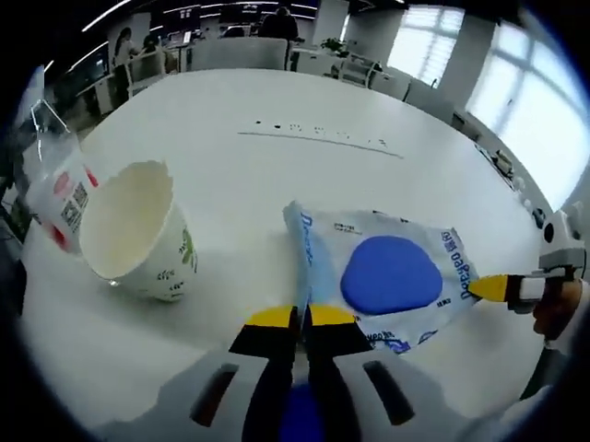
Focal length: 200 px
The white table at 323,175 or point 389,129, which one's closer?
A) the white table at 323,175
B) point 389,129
A
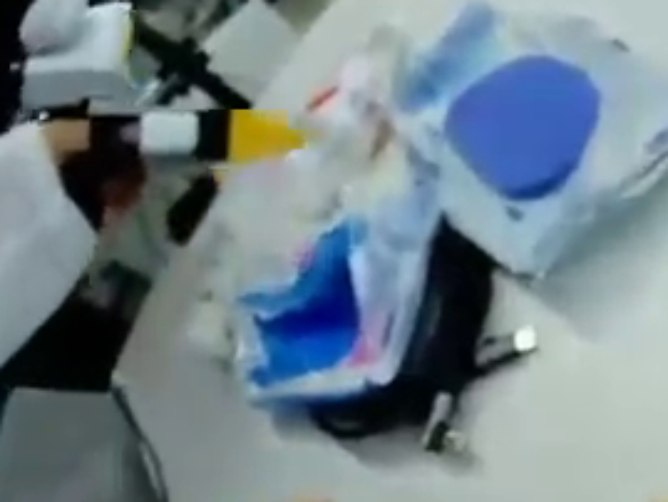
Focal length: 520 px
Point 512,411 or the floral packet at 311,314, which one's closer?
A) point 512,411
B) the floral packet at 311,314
A
